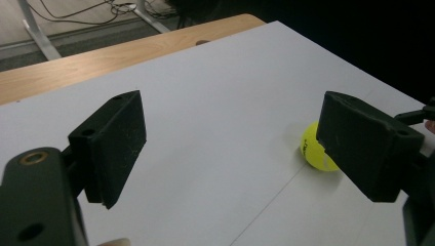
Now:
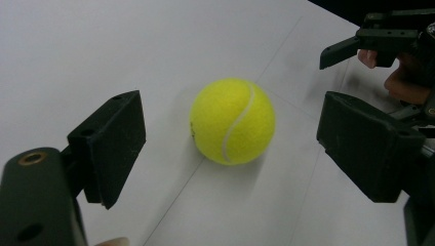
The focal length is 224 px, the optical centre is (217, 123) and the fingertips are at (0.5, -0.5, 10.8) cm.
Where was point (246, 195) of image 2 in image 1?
[328, 195]
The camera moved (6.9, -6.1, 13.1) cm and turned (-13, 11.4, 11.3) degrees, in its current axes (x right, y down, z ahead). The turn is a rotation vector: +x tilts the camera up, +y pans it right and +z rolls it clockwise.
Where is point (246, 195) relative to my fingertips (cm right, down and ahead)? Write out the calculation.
In image 1: (328, 195)
Lens distortion: small
With the camera's turn undone = (328, 195) rotated by (13, -11.4, -11.3) degrees = (280, 123)
Parallax in y = 123 − 195 = -72 px
Pixels from centre = 123 − 123 = 0 px
Depth = (focal length × move down − pixels from centre × move ahead) / parallax = (224 × (-6.1) − 0 × 13.1) / (-72) = (-1366.4 − 0) / (-72) = -1366.4 / (-72) = 19.0 cm
Right of the camera = (x − centre x) × depth / focal length = (246 − 217) × 19.0 / 224 = 2.5 cm
Down from the camera = (y − centre y) × depth / focal length = (195 − 123) × 19.0 / 224 = 6.1 cm
Offset = (right, down, depth) − fingertips = (2.5, 6.1, 19.0) − (0.5, -0.5, 10.8) = (2.0, 6.6, 8.2) cm
Is that point where the fingertips would close? no
